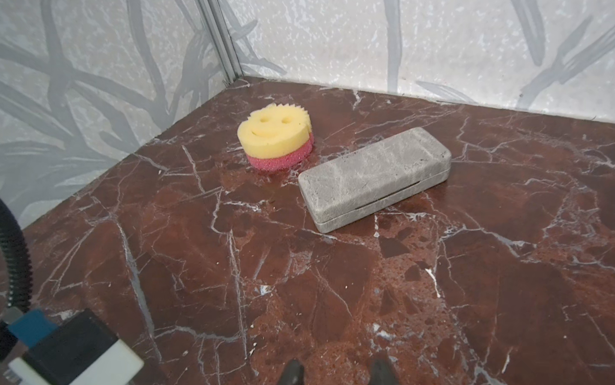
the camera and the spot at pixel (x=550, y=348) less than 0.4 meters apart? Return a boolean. true
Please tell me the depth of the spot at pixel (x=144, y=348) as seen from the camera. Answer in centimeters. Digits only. 26.0
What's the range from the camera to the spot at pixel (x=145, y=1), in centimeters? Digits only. 56.1
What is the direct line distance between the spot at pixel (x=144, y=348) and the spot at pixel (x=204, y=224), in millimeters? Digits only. 134
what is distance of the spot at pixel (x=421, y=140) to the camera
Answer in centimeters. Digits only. 32.1
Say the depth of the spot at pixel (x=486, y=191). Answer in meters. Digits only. 0.294
